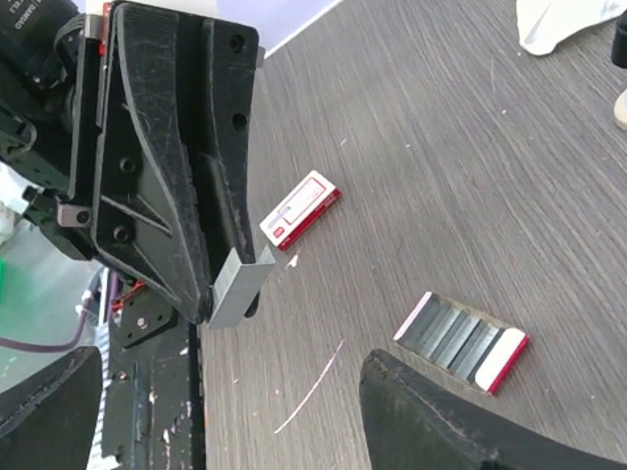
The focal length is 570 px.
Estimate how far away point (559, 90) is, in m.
0.383
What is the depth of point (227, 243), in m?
0.210
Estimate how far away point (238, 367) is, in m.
0.449
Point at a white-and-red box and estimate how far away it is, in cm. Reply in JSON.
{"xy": [313, 196], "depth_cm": 47.5}
